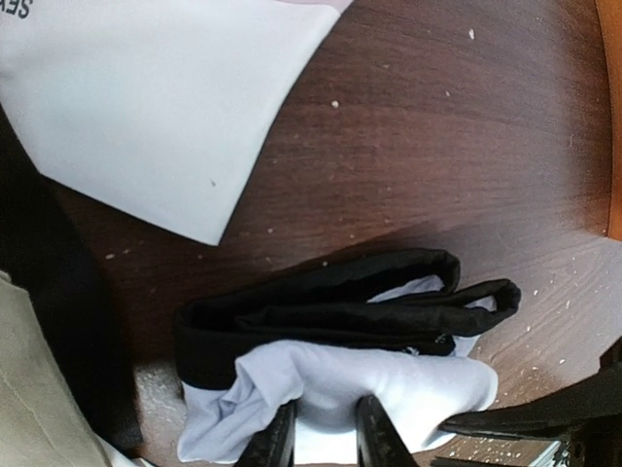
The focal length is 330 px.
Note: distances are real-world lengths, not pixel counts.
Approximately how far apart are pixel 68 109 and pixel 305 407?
10.4 cm

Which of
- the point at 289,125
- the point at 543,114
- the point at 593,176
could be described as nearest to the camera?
the point at 289,125

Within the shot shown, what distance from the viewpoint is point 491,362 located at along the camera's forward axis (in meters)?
0.166

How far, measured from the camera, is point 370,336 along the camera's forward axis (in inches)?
4.14

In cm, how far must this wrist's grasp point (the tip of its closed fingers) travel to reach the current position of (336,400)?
1.4

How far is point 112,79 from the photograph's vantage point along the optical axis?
0.066 m

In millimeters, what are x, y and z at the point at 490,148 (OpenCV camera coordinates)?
(76, -43, 129)

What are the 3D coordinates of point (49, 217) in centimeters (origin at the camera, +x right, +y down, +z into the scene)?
(-7.2, -0.7, 6.7)

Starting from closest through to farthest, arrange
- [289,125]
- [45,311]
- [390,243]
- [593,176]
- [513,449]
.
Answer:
[45,311]
[289,125]
[390,243]
[593,176]
[513,449]

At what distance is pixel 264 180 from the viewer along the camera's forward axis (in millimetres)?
95

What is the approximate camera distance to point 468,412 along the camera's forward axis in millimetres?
108

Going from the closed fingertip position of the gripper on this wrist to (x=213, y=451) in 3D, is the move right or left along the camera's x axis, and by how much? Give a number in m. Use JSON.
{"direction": "left", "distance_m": 0.032}

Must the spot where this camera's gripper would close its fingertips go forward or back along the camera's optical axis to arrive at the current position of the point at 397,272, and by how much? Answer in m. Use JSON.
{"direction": "forward", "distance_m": 0.020}

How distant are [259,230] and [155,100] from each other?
4.8 centimetres

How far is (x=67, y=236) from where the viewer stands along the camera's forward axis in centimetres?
7.1

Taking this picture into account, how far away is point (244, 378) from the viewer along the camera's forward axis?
77 millimetres

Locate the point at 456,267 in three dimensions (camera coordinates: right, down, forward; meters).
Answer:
(0.054, 0.009, 0.123)

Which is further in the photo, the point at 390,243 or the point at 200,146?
the point at 390,243

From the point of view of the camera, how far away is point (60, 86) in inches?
2.40

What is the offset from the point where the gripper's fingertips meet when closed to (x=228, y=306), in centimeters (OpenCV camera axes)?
(-2.9, -3.3, 0.3)

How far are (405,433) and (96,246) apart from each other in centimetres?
11.5

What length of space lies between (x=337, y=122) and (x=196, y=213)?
2.05 inches

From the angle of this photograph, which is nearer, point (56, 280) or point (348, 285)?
point (56, 280)

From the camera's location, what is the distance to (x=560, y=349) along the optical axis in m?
0.215

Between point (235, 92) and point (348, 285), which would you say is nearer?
point (235, 92)

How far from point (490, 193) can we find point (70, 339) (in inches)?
6.59

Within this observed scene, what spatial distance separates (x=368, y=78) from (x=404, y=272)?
0.069 m
